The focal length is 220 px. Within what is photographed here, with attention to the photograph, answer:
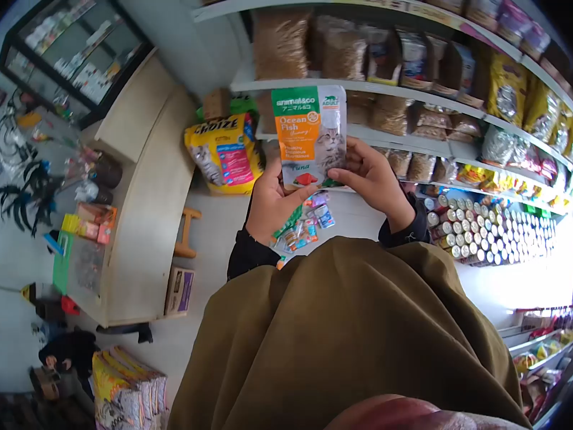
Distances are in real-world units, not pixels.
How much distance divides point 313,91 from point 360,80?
16.20 inches

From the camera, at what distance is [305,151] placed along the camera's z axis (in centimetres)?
28.9

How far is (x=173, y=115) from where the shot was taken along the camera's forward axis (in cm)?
103.4

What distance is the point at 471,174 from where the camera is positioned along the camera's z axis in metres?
0.838

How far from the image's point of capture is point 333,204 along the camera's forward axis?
136.2 cm

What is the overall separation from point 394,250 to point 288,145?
0.229 meters

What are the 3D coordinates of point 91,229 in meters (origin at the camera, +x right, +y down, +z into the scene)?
(-0.826, 0.054, 0.667)

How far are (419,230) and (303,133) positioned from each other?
0.721 feet

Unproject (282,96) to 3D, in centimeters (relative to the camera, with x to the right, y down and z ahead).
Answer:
(-0.4, -14.9, 25.2)

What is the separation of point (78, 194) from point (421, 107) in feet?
4.782

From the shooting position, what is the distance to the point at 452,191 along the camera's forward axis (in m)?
1.085

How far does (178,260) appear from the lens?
3.983 feet

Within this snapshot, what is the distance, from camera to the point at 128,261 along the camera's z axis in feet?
2.772

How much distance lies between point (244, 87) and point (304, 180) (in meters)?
0.485

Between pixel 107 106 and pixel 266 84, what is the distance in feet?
2.089

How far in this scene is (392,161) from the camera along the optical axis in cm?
94.0

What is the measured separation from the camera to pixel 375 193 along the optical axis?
0.936 feet

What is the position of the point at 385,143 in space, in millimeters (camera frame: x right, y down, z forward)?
(387, -278, 772)
